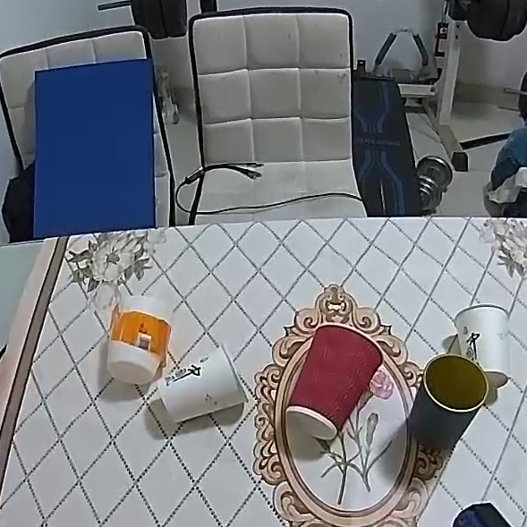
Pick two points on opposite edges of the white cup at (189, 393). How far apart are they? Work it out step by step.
True span ≈ 9.3 cm
Endpoints: (163, 406), (237, 372)
Apparent span = sqrt((237 - 163)^2 + (406 - 372)^2) = 81 px
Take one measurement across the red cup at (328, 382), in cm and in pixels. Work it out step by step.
True span ≈ 7.6 cm
Endpoints: (299, 371), (361, 395)
Apparent span = sqrt((361 - 299)^2 + (395 - 371)^2) = 66 px
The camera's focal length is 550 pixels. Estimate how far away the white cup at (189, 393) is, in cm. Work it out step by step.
Distance = focal length * true span / apparent span = 550 * 9.3 / 81 = 63.1 cm
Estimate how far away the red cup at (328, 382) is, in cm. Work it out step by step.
Distance = focal length * true span / apparent span = 550 * 7.6 / 66 = 63.3 cm
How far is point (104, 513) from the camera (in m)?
0.60
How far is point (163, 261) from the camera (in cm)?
82.5
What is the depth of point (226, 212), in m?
1.35
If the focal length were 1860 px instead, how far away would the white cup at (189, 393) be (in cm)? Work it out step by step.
Distance = focal length * true span / apparent span = 1860 * 9.3 / 81 = 213.6 cm
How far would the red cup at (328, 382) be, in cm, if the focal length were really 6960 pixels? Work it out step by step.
Distance = focal length * true span / apparent span = 6960 * 7.6 / 66 = 801.5 cm
